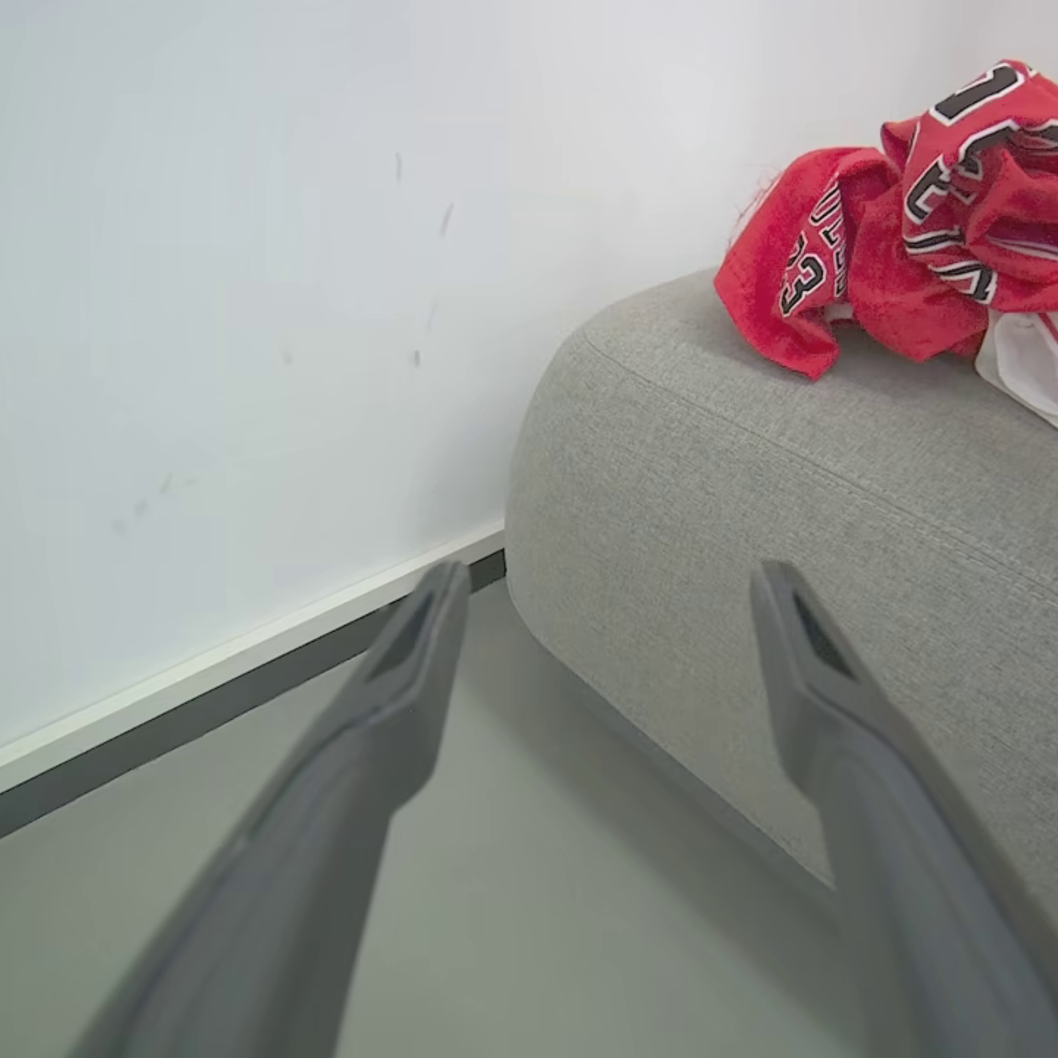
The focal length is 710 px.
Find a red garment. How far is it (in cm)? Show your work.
Position in the image: (964, 222)
Edges: (972, 355), (980, 77)
Size in the image = √((980 - 972)² + (355 - 77)²) = 278 px
Real size ≈ 12.5 cm
Distance from the camera = focal length × real size / size in the image = 710 × 12.5 / 278 = 31.9 cm
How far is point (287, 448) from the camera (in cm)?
48.4
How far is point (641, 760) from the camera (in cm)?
57.7
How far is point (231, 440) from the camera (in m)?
0.453
